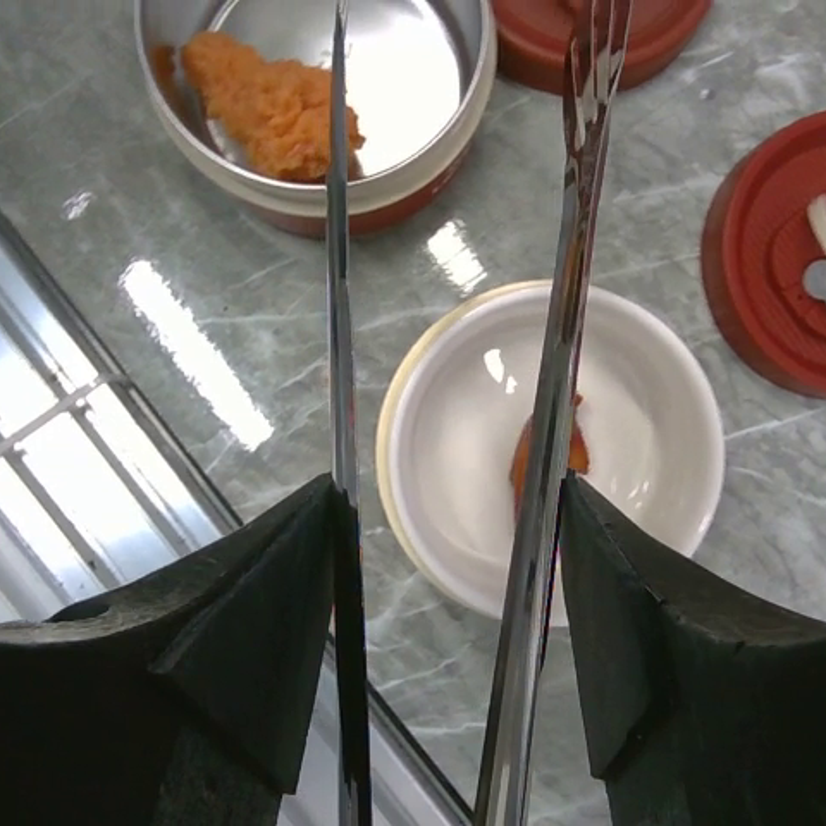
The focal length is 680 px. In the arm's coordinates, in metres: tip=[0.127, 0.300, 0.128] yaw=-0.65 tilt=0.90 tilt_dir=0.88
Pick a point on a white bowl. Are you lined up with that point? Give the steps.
White bowl: at (456, 405)
Where the gripper would land if lowered vertically: (444, 466)
Offset right in the image ≈ 0.004 m
Offset up in the image ≈ 0.022 m
Image right, in the arm's axes = (cos(yaw), sin(yaw)) = (cos(-0.65), sin(-0.65)) = (0.796, -0.605)
Image up, in the arm's axes = (-sin(yaw), cos(yaw)) = (0.605, 0.796)
Move = offset right × image right + offset up × image up = 0.004 × (0.796, -0.605) + 0.022 × (0.605, 0.796) = (0.016, 0.015) m
Goal = tip + move = (0.127, 0.300) + (0.016, 0.015) = (0.143, 0.315) m
Distance to move = √(0.016² + 0.015²) = 0.022 m
Lined up (within 0.02 m)? 0.022 ≥ 0.02, so no
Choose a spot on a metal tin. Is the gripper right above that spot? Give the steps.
Metal tin: at (422, 55)
Where the gripper would land if lowered vertically: (444, 466)
Offset right in the image ≈ -0.010 m
Offset up in the image ≈ 0.153 m
Image right, in the arm's axes = (cos(yaw), sin(yaw)) = (cos(-0.65), sin(-0.65)) = (0.796, -0.605)
Image up, in the arm's axes = (-sin(yaw), cos(yaw)) = (0.605, 0.796)
Move = offset right × image right + offset up × image up = -0.010 × (0.796, -0.605) + 0.153 × (0.605, 0.796) = (0.085, 0.128) m
Goal = tip + move = (0.127, 0.300) + (0.085, 0.128) = (0.212, 0.428) m
Distance to move = √(0.085² + 0.128²) = 0.154 m
Lined up (within 0.02 m)? 0.154 ≥ 0.02, so no
